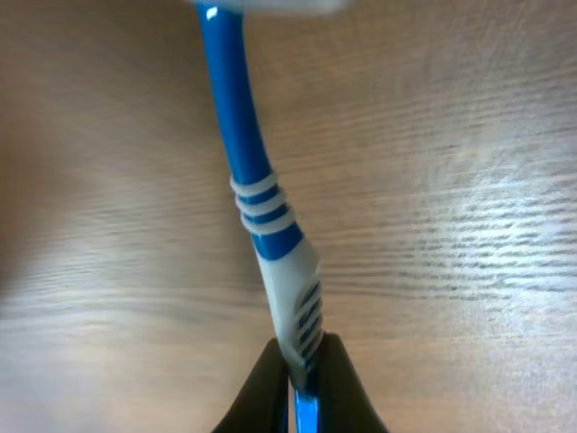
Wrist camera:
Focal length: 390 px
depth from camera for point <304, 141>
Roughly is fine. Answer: approx. 0.13 meters
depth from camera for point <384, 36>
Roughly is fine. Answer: approx. 0.11 meters
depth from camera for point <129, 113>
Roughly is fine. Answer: approx. 0.13 meters
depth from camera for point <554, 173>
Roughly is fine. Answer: approx. 0.12 meters
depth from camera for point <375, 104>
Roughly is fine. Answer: approx. 0.12 meters
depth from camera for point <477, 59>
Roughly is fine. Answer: approx. 0.10 meters
